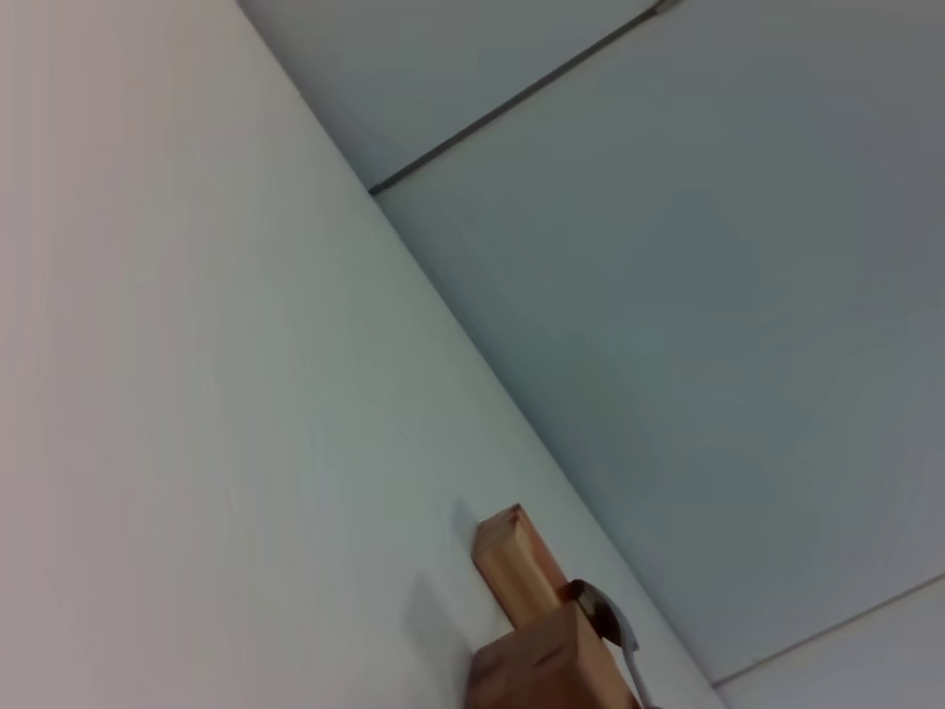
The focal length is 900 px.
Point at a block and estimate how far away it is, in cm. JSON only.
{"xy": [552, 663], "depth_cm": 19.3}
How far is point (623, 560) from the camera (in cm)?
55.5
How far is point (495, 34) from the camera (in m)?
0.426
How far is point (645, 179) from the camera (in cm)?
45.8
